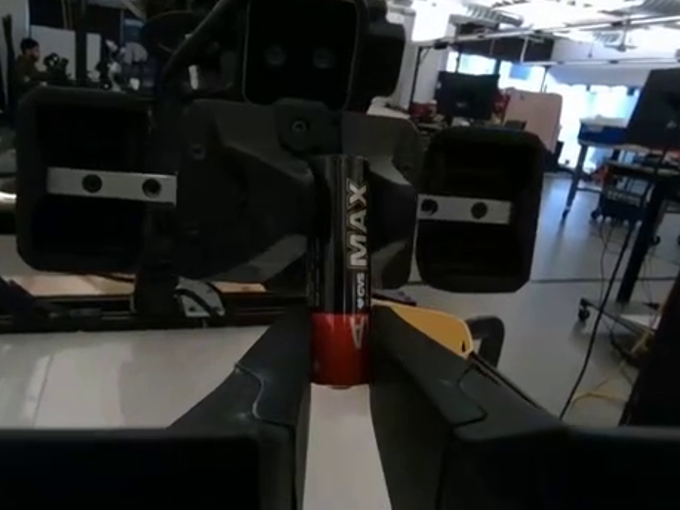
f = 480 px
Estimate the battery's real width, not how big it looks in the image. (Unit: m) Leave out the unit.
0.013

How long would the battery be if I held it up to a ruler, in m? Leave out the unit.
0.049

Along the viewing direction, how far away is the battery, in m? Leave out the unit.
0.104

